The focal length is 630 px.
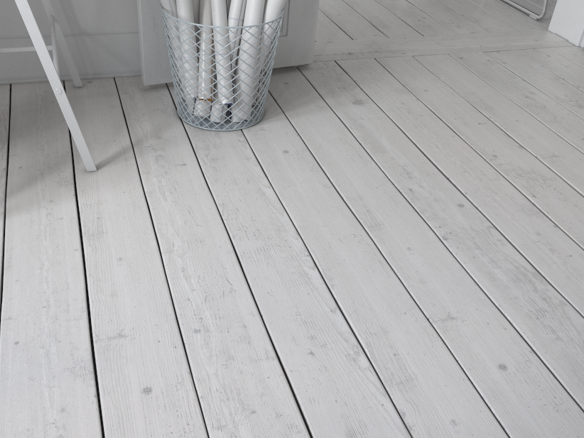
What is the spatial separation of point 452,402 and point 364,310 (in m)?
0.27

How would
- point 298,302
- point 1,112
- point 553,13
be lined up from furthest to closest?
point 553,13 → point 1,112 → point 298,302

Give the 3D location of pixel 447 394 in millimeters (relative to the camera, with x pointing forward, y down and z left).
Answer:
(1215, 335, -297)

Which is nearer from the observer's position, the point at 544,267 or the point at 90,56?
the point at 544,267

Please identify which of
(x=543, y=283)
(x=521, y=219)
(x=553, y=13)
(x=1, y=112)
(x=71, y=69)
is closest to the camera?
(x=543, y=283)

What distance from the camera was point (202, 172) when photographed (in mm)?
1789

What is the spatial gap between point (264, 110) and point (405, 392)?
47.0 inches

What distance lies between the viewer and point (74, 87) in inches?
84.8

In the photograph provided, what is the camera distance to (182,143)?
6.23 feet

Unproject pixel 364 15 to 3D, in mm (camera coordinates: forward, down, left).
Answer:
(3024, -976, -349)

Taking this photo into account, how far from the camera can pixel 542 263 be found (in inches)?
61.8

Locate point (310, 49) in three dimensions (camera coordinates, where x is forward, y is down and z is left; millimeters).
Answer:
(2388, -645, -69)

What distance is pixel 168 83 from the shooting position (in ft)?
7.35

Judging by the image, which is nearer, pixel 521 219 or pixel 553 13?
pixel 521 219

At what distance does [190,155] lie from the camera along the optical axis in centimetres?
185

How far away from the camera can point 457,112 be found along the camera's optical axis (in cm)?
223

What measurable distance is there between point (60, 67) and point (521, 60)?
1860 millimetres

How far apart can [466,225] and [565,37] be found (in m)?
1.74

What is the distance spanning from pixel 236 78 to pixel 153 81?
1.18 feet

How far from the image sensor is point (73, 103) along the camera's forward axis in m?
2.06

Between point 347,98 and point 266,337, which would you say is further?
point 347,98

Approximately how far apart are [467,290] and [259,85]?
91 centimetres

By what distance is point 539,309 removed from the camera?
143 centimetres
